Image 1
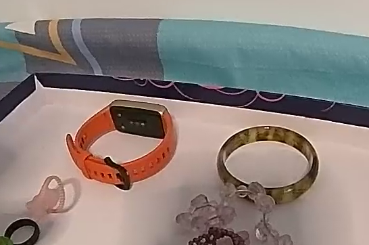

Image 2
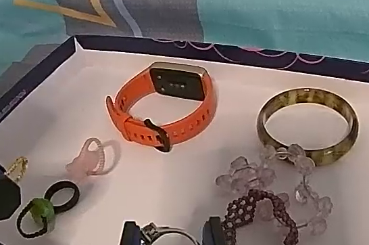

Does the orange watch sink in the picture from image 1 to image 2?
no
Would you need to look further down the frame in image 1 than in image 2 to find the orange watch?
yes
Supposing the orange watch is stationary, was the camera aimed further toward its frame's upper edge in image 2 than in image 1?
no
